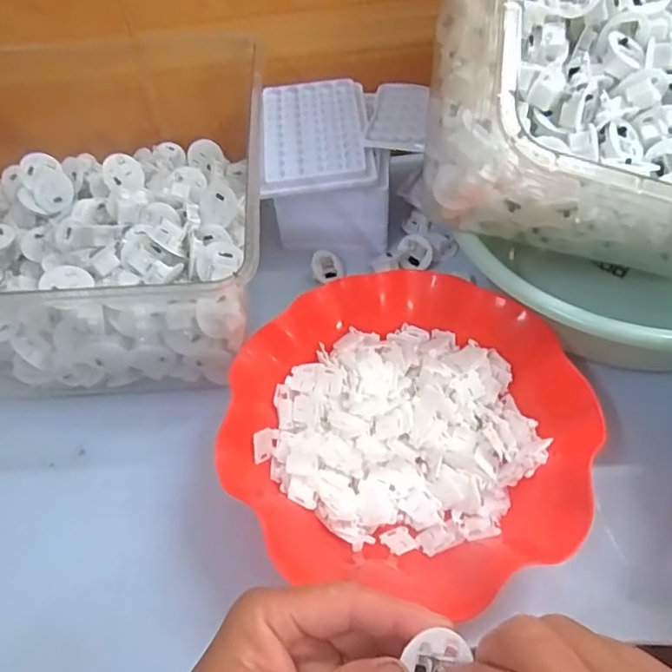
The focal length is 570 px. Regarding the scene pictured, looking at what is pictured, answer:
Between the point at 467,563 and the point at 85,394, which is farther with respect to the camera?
the point at 85,394

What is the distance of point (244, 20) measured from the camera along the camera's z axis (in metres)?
0.510

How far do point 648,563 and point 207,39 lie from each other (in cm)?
54.2

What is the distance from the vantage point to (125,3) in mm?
481

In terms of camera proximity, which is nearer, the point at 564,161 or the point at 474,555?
the point at 564,161

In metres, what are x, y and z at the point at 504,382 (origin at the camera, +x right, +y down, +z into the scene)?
(0.116, 0.032, 0.392)

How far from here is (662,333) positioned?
0.338 meters

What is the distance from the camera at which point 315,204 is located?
0.487 metres

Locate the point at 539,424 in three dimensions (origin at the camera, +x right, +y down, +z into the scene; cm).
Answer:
(13.4, 5.9, 37.6)

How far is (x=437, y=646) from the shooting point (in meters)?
0.213

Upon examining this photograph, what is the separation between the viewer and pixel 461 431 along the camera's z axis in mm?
386

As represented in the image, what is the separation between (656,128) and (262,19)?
342mm

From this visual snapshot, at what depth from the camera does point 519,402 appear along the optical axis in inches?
15.32

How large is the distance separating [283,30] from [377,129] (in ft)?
0.471

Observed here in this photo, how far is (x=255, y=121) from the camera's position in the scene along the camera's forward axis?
0.413 meters

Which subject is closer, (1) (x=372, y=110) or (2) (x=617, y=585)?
(2) (x=617, y=585)

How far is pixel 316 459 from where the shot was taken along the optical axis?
1.204 feet

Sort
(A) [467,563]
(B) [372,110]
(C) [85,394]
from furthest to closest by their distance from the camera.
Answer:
(B) [372,110], (C) [85,394], (A) [467,563]

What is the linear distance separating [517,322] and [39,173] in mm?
400

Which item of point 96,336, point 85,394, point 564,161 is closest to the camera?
point 564,161

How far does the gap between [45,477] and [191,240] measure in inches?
7.73

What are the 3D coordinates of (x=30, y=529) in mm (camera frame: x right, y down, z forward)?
(-207, 131, 386)
